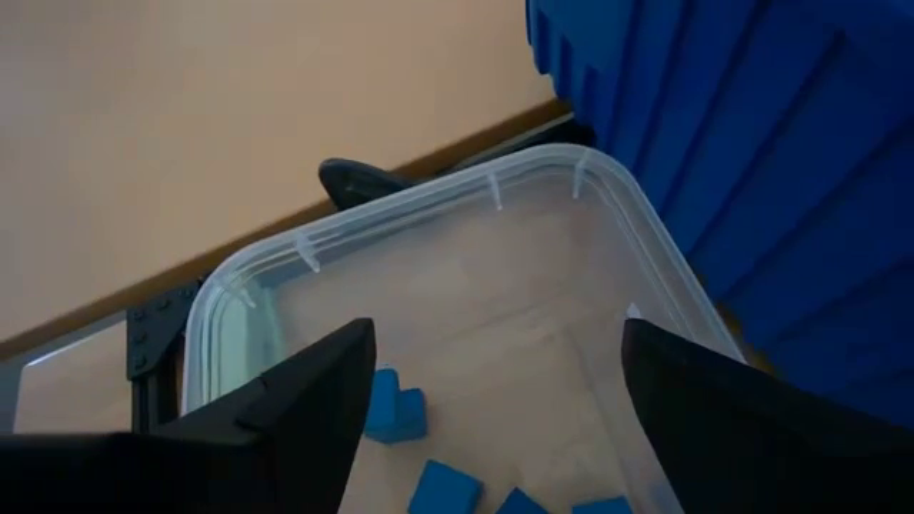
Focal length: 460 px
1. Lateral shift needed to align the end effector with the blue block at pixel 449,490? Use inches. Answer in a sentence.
The horizontal offset in the image from the tool tip to the blue block at pixel 449,490 is 0.7 inches to the left.
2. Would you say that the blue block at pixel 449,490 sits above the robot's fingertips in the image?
No.
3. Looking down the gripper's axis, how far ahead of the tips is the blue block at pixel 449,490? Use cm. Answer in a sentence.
The fingertips would draw level with the blue block at pixel 449,490 after a forward move of 9.9 centimetres.
